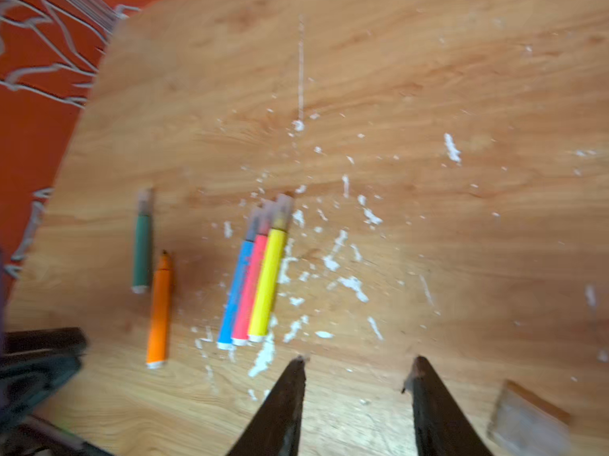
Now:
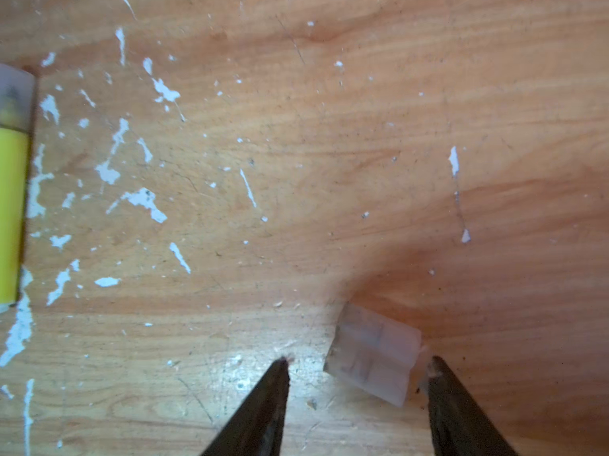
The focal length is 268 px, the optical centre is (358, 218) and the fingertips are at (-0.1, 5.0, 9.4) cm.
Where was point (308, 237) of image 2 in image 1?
[469, 332]
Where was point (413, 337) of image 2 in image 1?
[562, 429]
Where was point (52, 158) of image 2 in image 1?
[296, 248]
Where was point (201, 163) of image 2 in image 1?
[393, 266]
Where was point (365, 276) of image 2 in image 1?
[516, 371]
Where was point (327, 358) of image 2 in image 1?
[489, 428]
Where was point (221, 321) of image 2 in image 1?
[402, 380]
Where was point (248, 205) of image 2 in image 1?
[425, 301]
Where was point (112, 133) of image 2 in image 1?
[335, 238]
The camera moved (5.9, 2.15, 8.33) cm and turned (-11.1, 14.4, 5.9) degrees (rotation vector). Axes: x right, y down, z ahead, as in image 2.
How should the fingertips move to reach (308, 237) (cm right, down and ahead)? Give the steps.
Same point in image 1: (469, 332)
Lens distortion: small
With the camera's turn undone = (469, 332) rotated by (11.1, -14.4, -5.9) degrees = (399, 262)
Shift in x = 399 - 308 = 91 px
Pixels from centre = 399 - 358 = 41 px
Depth = (focal length × move right - pixels from centre × move ahead) / shift = (268 × 5.9 - 41 × 8.33) / 91 = (1581.2 - 341.53) / 91 = 1239.67 / 91 = 13.6 cm
Right of the camera = (x - centre x) × depth / focal length = (308 - 358) × 13.6 / 268 = -2.5 cm
Down from the camera = (y - centre y) × depth / focal length = (237 - 218) × 13.6 / 268 = 1.0 cm
From the fingertips = (right, down, depth) - fingertips = (-2.5, 1.0, 13.6) - (-0.1, 5.0, 9.4) = (-2.4, -4.0, 4.2) cm
Would closing now pinch that exact spot? no
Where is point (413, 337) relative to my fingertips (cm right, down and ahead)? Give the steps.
Same point in image 1: (562, 429)
Lens distortion: small
With the camera's turn undone = (562, 429) rotated by (11.1, -14.4, -5.9) degrees = (470, 321)
Shift in x = 470 - 413 = 57 px
Pixels from centre = 470 - 358 = 112 px
Depth = (focal length × move right - pixels from centre × move ahead) / shift = (268 × 5.9 - 112 × 8.33) / 57 = (1581.2 - 932.96) / 57 = 648.24 / 57 = 11.4 cm
Right of the camera ≈ 2.3 cm
Down from the camera ≈ 4.7 cm
From the fingertips = (right, down, depth) - fingertips = (2.3, 4.7, 11.4) - (-0.1, 5.0, 9.4) = (2.4, -0.3, 2.0) cm
Would closing now pinch that exact spot? no
